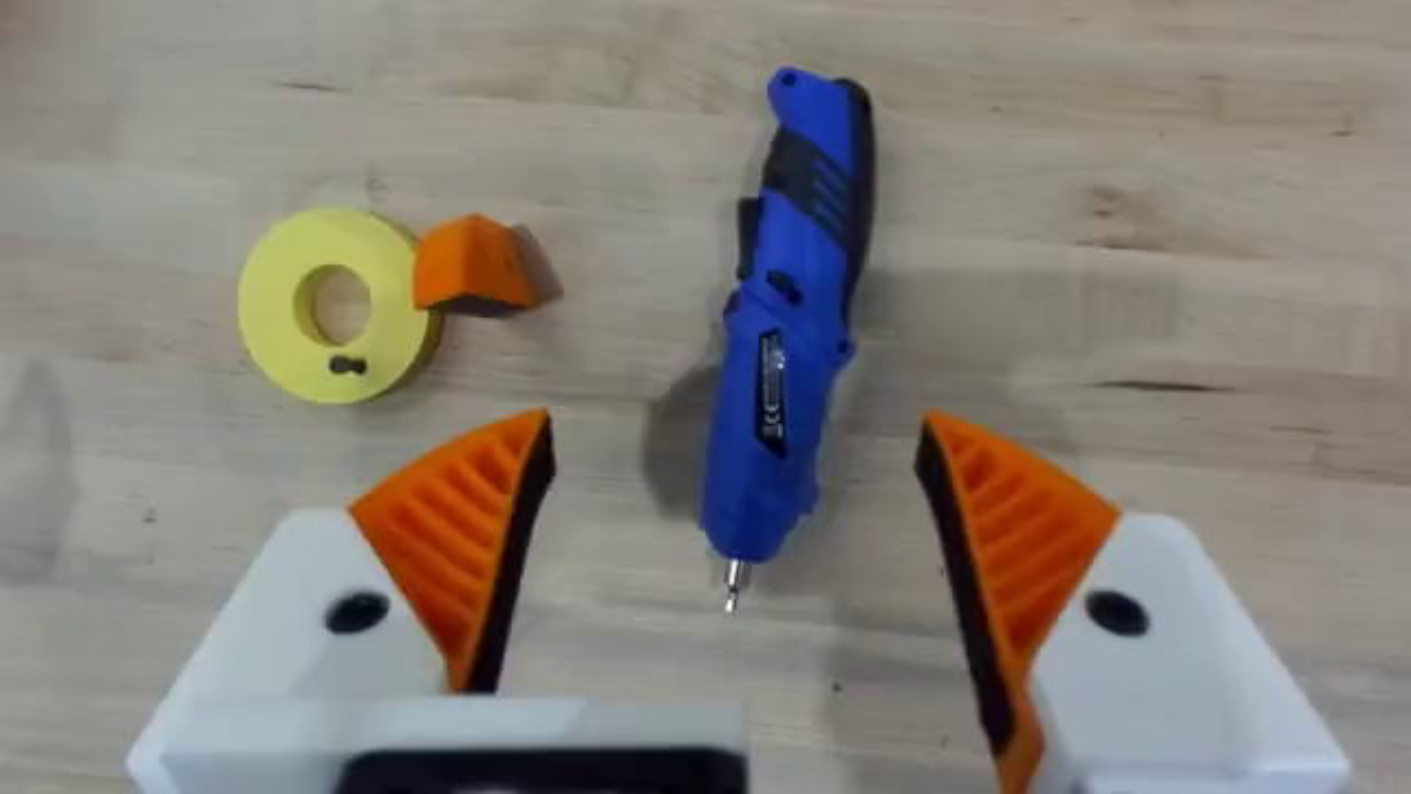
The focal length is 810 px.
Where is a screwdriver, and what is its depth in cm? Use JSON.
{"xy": [781, 331], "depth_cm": 32.4}
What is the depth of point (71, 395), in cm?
39.0
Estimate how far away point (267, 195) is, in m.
0.379
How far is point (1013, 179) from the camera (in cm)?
35.7
